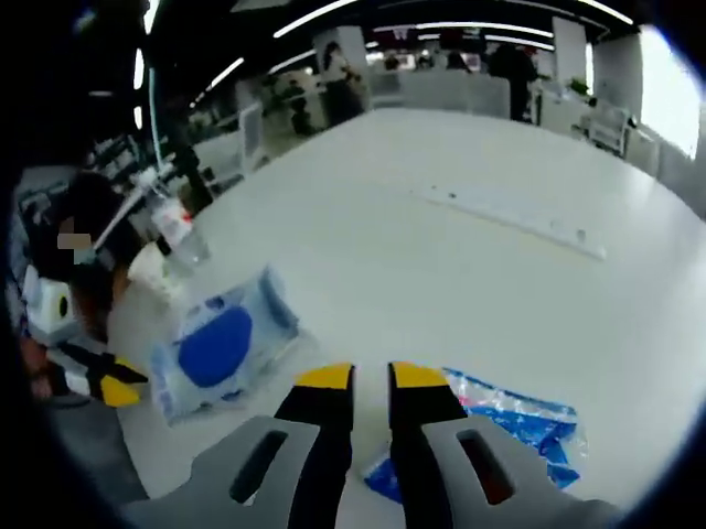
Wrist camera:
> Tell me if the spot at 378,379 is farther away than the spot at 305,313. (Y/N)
N
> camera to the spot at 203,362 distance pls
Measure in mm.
178
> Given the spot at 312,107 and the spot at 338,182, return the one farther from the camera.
spot at 312,107
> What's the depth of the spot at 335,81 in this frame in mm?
2633
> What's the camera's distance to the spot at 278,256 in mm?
285
